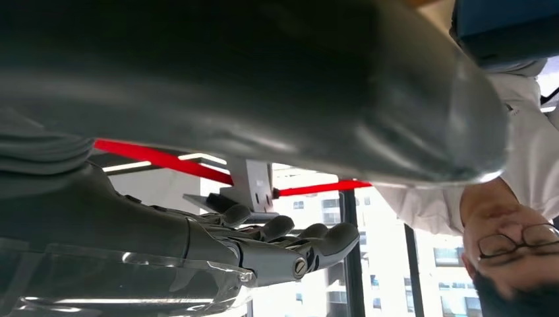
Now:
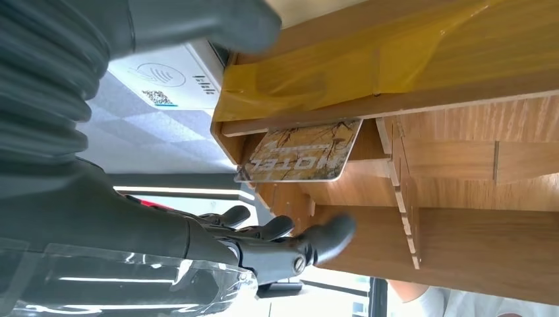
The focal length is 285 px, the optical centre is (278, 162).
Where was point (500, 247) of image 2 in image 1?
out of view
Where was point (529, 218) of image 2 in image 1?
out of view
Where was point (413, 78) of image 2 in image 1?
out of view
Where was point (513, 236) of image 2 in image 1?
out of view
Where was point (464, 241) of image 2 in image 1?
out of view
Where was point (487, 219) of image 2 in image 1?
out of view
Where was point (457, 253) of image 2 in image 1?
out of view
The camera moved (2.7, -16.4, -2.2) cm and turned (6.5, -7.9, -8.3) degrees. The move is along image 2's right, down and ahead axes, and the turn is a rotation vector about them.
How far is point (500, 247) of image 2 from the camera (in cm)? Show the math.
Same point in image 1: out of view, so can't triangulate
Depth ≈ 19.8 cm
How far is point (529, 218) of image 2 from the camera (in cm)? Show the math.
Same point in image 1: out of view, so can't triangulate
Depth ≈ 19.7 cm
